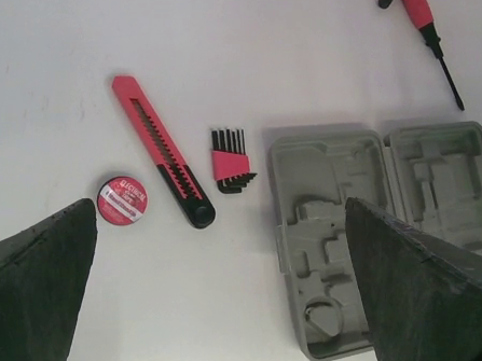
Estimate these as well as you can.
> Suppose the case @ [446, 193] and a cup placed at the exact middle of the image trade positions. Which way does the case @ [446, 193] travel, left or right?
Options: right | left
left
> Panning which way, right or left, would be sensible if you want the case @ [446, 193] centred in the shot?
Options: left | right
right
